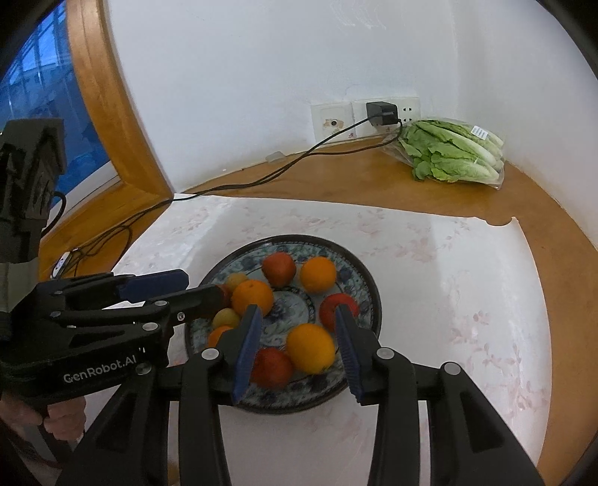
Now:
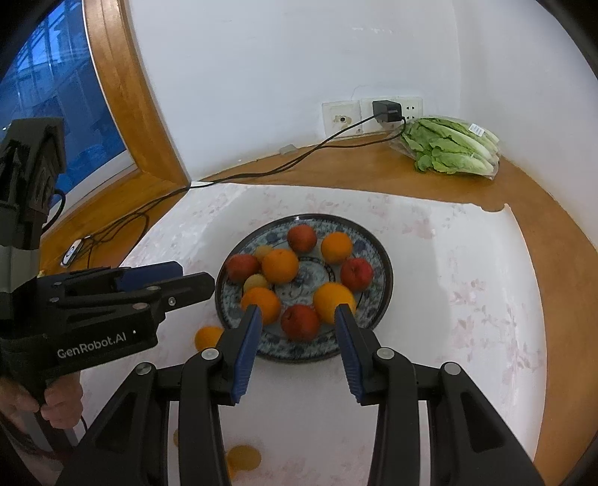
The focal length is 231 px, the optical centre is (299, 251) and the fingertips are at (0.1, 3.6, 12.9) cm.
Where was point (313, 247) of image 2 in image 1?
[292, 276]
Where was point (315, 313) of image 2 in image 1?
[288, 358]
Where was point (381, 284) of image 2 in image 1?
[367, 322]
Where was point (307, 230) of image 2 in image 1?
[284, 258]
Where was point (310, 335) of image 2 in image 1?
[281, 383]
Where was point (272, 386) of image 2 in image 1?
[243, 434]
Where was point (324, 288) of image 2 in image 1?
[300, 329]
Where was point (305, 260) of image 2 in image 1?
[282, 290]
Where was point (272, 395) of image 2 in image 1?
[243, 443]
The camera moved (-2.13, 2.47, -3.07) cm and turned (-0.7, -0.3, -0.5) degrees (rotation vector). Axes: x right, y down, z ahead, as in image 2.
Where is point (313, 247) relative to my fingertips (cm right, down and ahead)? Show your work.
In image 1: (292, 276)
Lens distortion: small
With the camera's turn undone = (292, 276) rotated by (0.7, 0.3, 0.5) degrees = (293, 273)
Disparity in y = 273 − 247 = 26 px
Pixels from centre = 273 − 251 = 22 px
Depth = (focal length × move down − pixels from centre × move ahead) / disparity = (231 × 2.47 − 22 × (-3.07)) / 26 = (570.57 − (-67.54)) / 26 = 638.11 / 26 = 24.5 cm
Right of the camera = (x − centre x) × depth / focal length = (313 − 299) × 24.5 / 231 = 1.5 cm
Down from the camera = (y − centre y) × depth / focal length = (247 − 251) × 24.5 / 231 = -0.4 cm
From the fingertips = (right, down, depth) − fingertips = (1.5, -0.4, 24.5) − (0.1, 3.6, 12.9) = (1.4, -4.0, 11.6) cm
Between the fingers? no
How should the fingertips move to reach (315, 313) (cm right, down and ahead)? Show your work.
In image 1: (288, 358)
Lens distortion: too large to triangulate
Estimated depth ≈ 17.9 cm
Right of the camera = (x − centre x) × depth / focal length = (315 − 299) × 17.9 / 231 = 1.2 cm
Down from the camera = (y − centre y) × depth / focal length = (313 − 251) × 17.9 / 231 = 4.8 cm
From the fingertips = (right, down, depth) − fingertips = (1.2, 4.8, 17.9) − (0.1, 3.6, 12.9) = (1.1, 1.2, 5.0) cm
Between the fingers? no
